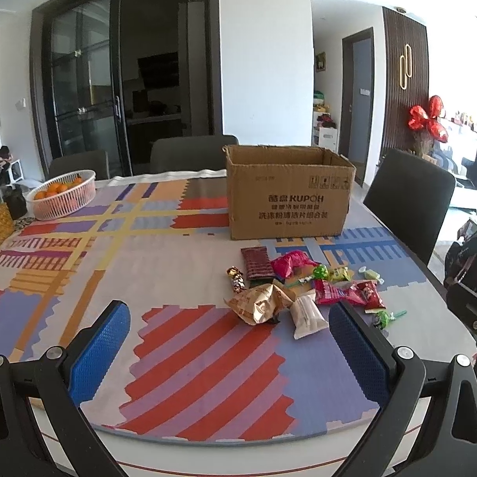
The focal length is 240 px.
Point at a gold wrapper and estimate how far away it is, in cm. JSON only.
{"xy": [257, 304], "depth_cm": 26.7}
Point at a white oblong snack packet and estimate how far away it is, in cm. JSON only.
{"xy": [307, 316], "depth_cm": 27.7}
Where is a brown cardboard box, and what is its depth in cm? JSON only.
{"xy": [283, 191], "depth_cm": 40.8}
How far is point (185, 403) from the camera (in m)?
0.206
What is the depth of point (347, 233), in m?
0.478
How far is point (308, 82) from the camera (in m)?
1.301
